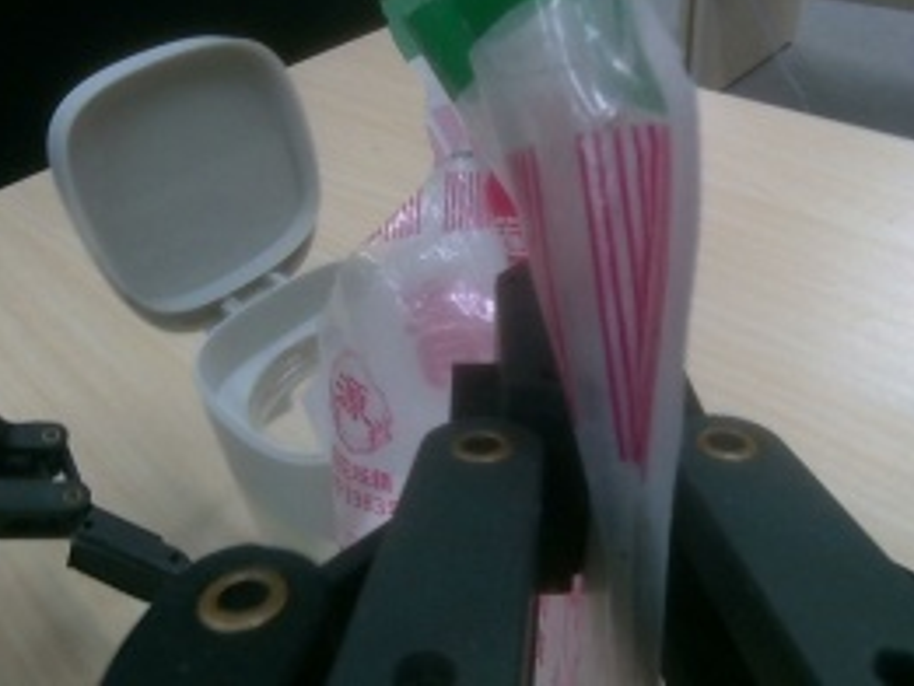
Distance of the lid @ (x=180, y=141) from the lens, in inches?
8.5 in.
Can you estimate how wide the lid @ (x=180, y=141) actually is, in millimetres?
76 mm.
